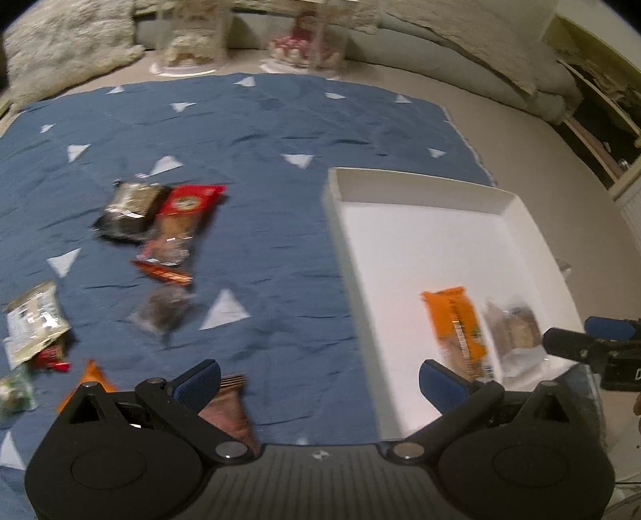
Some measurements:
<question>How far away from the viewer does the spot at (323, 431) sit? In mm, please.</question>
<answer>212 mm</answer>
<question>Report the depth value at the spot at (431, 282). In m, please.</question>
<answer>0.323 m</answer>
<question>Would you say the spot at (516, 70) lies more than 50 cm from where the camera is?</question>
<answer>yep</answer>
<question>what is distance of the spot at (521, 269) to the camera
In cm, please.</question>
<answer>38.3 cm</answer>
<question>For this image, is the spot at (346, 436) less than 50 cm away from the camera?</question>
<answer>yep</answer>
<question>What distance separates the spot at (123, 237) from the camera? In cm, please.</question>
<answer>26.0 cm</answer>
